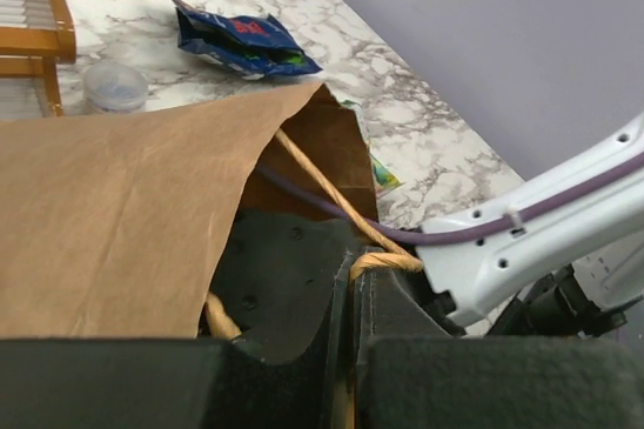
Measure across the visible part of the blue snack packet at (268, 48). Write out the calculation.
Real size ≈ 19.7 cm
Opposite edges: (177, 16), (320, 67)
Size in the image = √((320 − 177)² + (67 − 16)²) = 152 px
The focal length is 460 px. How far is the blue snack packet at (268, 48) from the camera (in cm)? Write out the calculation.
Distance = focal length × real size / size in the image = 460 × 19.7 / 152 = 59.6 cm
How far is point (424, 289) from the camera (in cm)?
26.9
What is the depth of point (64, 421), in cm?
3.0
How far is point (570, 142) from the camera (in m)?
0.795
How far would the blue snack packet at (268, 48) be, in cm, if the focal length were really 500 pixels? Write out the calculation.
Distance = focal length × real size / size in the image = 500 × 19.7 / 152 = 64.8 cm
